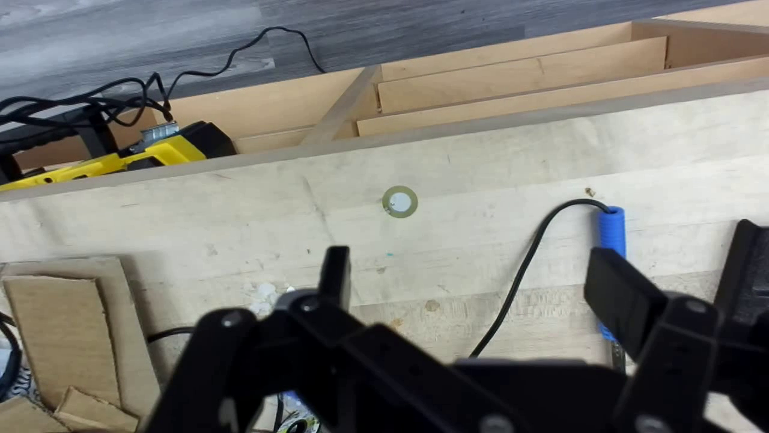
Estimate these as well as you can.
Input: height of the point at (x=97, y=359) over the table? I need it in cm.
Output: 3.3
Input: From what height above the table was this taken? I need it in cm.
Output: 30.5
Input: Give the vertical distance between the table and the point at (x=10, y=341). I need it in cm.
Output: 2.5
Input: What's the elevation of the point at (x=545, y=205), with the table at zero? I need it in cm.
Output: 0.0
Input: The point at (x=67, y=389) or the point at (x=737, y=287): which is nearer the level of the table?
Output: point at (x=737, y=287)
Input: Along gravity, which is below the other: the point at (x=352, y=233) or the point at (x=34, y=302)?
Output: point at (x=352, y=233)
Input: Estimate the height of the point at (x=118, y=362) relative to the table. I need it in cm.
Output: 2.8
